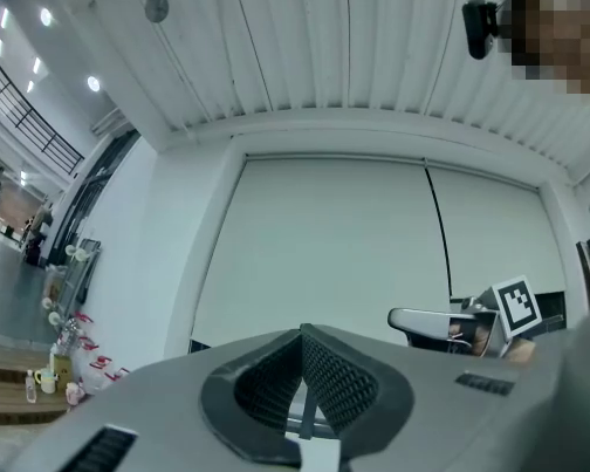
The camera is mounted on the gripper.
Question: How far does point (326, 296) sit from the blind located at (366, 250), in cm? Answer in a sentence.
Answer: As the crow flies, the blind located at (366, 250) to point (326, 296) is 39.1 cm.

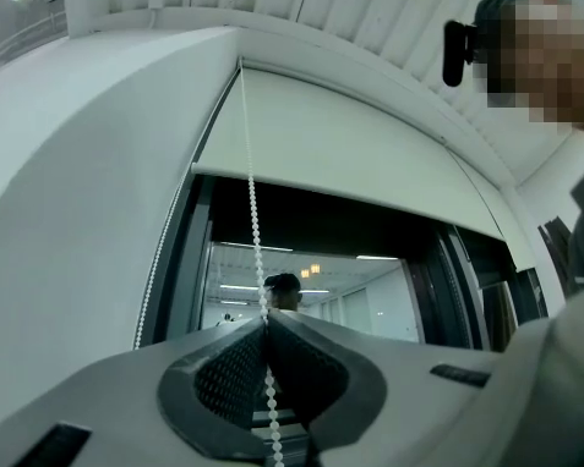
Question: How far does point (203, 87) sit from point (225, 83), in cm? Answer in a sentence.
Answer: As the crow flies, point (225, 83) to point (203, 87) is 35.5 cm.

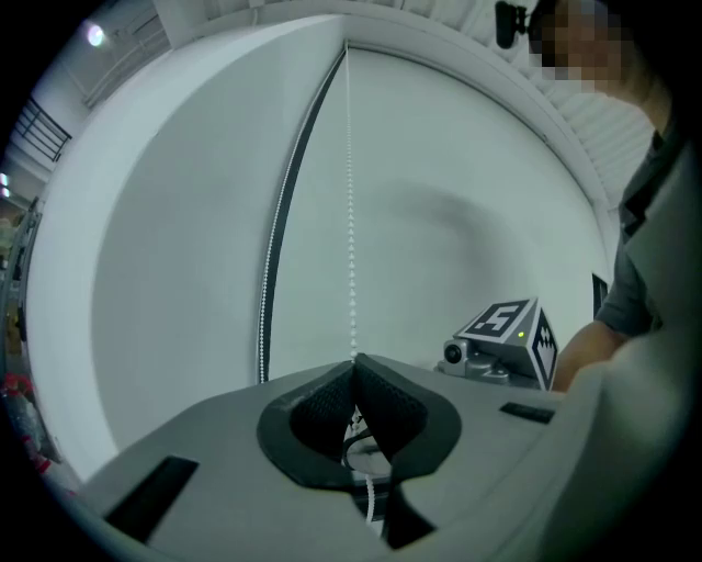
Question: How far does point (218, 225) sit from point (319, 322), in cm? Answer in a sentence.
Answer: As the crow flies, point (319, 322) to point (218, 225) is 23.1 cm.

